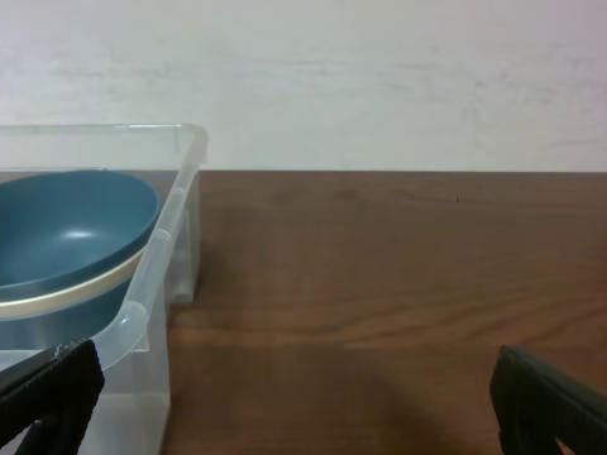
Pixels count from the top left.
With respect to the gripper tips, the lateral displacement of the container seen at 165,147 is 0.115 m left.
The axial distance from the jaws to the container seen at 165,147 is 0.296 m.
Measured against the claw, the blue bowl seen at 38,233 lies left.
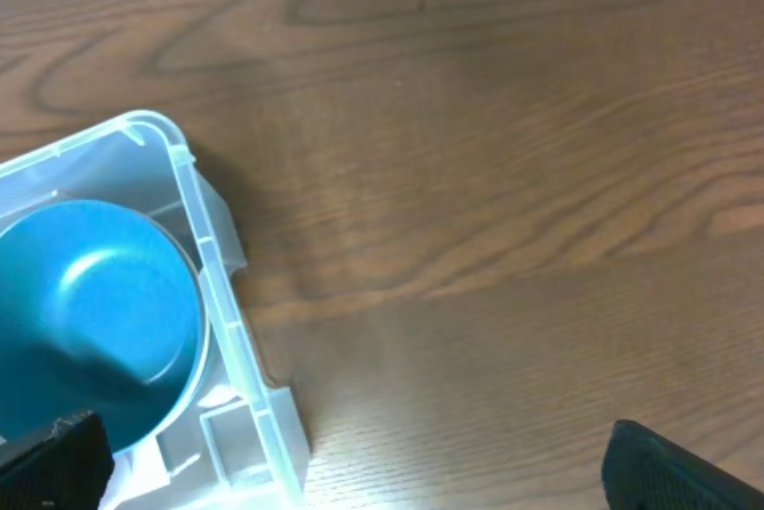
With respect to the gripper tips, the lateral displacement of the container seen at 230,467 is 0.095 m left.
The axial distance from the jaws to the container seen at 230,467 is 0.236 m.
Measured against the claw, the blue bowl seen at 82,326 lies left.
